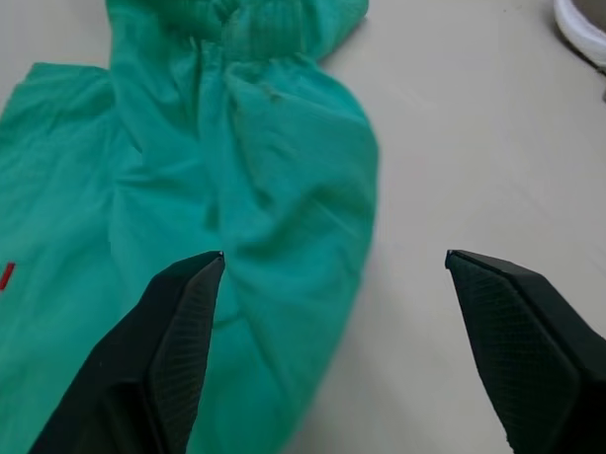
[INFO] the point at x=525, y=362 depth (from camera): 7 cm
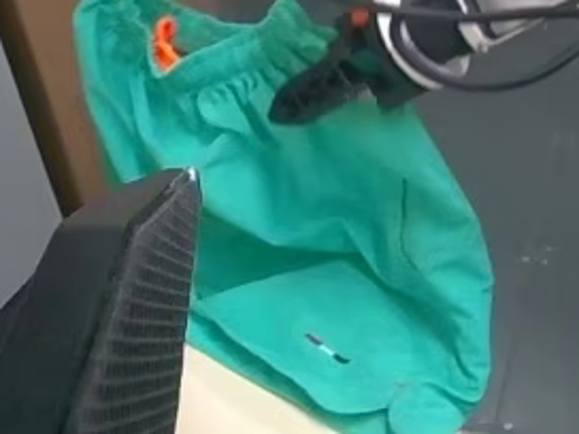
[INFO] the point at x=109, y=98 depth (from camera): 50 cm
